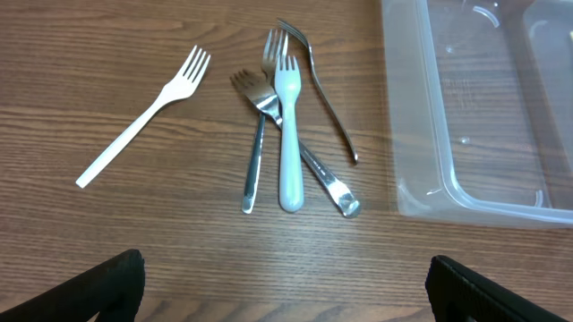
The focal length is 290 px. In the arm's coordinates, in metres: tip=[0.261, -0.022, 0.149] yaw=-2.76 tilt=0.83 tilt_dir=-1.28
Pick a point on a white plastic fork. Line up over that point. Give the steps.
White plastic fork: pixel (287, 74)
Where the gripper would land: (266, 269)
Error right in the image ~ 0.014 m
Error up in the image ~ 0.180 m
Image right, in the arm's axes = (cos(yaw), sin(yaw)) = (cos(-2.76), sin(-2.76)) = (-0.928, -0.372)
Image up, in the arm's axes = (-sin(yaw), cos(yaw)) = (0.372, -0.928)
Move = error right * image right + error up * image up = 0.014 * (-0.928, -0.372) + 0.180 * (0.372, -0.928) = (0.054, -0.172) m
Goal = tip + move = (0.261, -0.022) + (0.054, -0.172) = (0.315, -0.194) m
Length of the move = sqrt(0.054**2 + (-0.172)**2) = 0.180 m
Lined up before moving (within 0.02 m)? 0.180 >= 0.02, so no
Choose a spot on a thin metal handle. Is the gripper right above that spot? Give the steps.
Thin metal handle: pixel (252, 182)
Where the gripper would land: (266, 269)
Error right in the image ~ -0.016 m
Error up in the image ~ 0.074 m
Image right, in the arm's axes = (cos(yaw), sin(yaw)) = (cos(-2.76), sin(-2.76)) = (-0.928, -0.372)
Image up, in the arm's axes = (-sin(yaw), cos(yaw)) = (0.372, -0.928)
Move = error right * image right + error up * image up = -0.016 * (-0.928, -0.372) + 0.074 * (0.372, -0.928) = (0.042, -0.063) m
Goal = tip + move = (0.261, -0.022) + (0.042, -0.063) = (0.303, -0.085) m
Length of the move = sqrt(0.042**2 + (-0.063)**2) = 0.076 m
Lined up (within 0.02 m)? 0.076 >= 0.02, so no
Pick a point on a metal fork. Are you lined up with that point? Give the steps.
Metal fork: pixel (283, 23)
Where the gripper would land: (266, 269)
Error right in the image ~ 0.011 m
Error up in the image ~ 0.265 m
Image right, in the arm's axes = (cos(yaw), sin(yaw)) = (cos(-2.76), sin(-2.76)) = (-0.928, -0.372)
Image up, in the arm's axes = (-sin(yaw), cos(yaw)) = (0.372, -0.928)
Move = error right * image right + error up * image up = 0.011 * (-0.928, -0.372) + 0.265 * (0.372, -0.928) = (0.088, -0.250) m
Goal = tip + move = (0.261, -0.022) + (0.088, -0.250) = (0.349, -0.272) m
Length of the move = sqrt(0.088**2 + (-0.250)**2) = 0.265 m
Lined up (within 0.02 m)? 0.265 >= 0.02, so no
